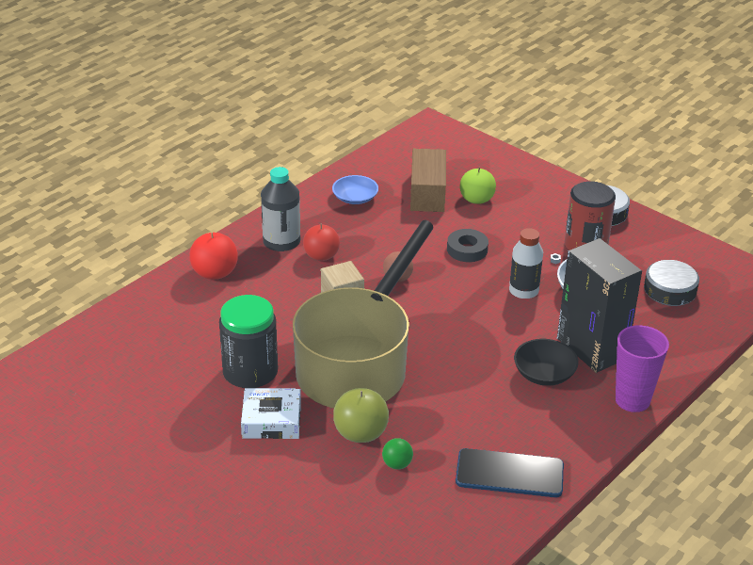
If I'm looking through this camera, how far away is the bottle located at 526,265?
2.14 meters
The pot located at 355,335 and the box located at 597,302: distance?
0.38 meters
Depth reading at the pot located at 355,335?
2.09 meters
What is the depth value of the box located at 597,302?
1.98 meters
